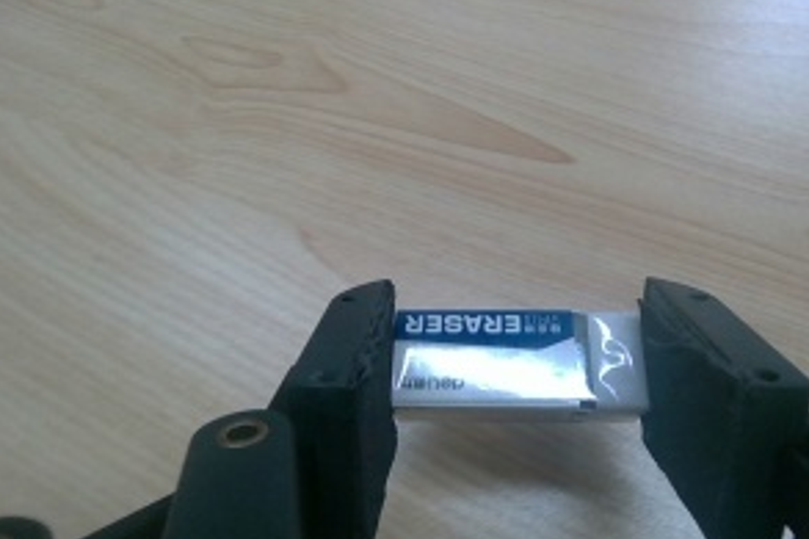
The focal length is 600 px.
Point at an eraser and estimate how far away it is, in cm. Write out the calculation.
Pixel: (509, 363)
Edge pixels: (520, 310), (520, 418)
Size in pixels = 418 - 310 = 108 px
Physical size ≈ 1.6 cm
Distance from the camera = focal length · physical size / size in pixels = 600 · 1.6 / 108 = 8.9 cm
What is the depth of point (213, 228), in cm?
16.0
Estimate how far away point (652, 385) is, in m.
0.09
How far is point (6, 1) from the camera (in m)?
0.21
